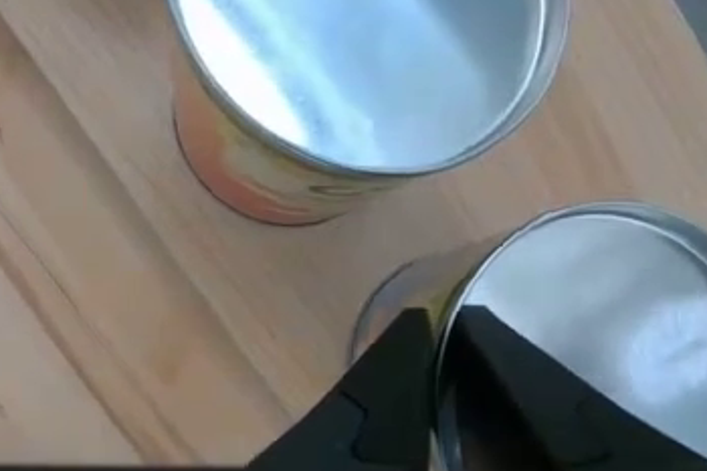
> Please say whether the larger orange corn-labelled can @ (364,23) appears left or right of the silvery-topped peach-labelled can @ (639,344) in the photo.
left
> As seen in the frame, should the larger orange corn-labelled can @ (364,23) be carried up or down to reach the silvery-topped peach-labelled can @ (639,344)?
down
